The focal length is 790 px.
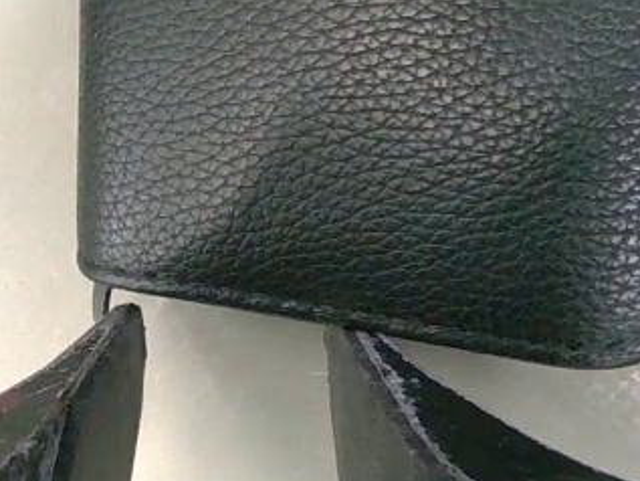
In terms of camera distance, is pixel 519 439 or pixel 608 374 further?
pixel 608 374

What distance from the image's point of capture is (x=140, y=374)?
141 mm

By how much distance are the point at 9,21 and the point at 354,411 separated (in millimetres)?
107

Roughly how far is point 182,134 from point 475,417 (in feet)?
0.22

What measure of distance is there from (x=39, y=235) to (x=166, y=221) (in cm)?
4.6

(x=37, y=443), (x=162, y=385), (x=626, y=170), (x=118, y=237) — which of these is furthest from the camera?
(x=162, y=385)

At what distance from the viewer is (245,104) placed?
0.13 m

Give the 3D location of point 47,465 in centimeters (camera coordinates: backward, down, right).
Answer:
(-8.0, 2.3, -2.8)

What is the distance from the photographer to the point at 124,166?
13.5 cm

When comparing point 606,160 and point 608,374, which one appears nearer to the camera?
point 606,160

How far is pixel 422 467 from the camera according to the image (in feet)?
0.26

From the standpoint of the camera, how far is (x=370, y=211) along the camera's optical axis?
0.414 ft

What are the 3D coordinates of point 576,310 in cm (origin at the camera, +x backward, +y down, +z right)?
(-12.1, 1.0, 3.8)

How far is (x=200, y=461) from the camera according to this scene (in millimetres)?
166

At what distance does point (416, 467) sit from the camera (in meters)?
0.08

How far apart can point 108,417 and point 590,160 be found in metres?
0.08

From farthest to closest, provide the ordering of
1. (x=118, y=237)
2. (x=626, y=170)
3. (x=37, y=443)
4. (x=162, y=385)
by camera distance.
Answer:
(x=162, y=385)
(x=118, y=237)
(x=626, y=170)
(x=37, y=443)

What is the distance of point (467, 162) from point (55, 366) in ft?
0.22

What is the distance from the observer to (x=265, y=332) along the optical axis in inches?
6.21

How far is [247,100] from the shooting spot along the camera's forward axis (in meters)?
0.13

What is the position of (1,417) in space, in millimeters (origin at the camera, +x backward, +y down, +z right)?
(-90, 21, -37)
